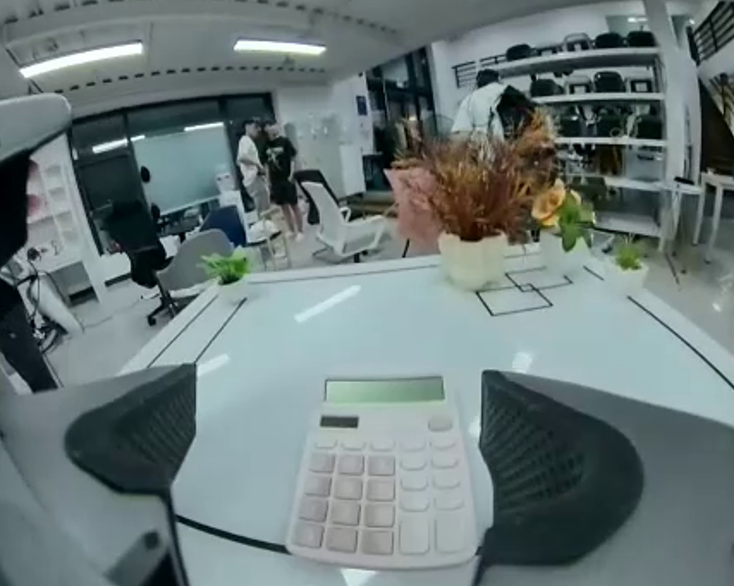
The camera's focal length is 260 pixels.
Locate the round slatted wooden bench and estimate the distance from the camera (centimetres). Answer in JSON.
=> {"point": null, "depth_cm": null}
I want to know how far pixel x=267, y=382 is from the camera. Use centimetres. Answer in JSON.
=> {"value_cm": 27.9}
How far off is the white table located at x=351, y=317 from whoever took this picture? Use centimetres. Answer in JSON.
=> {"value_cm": 38.4}
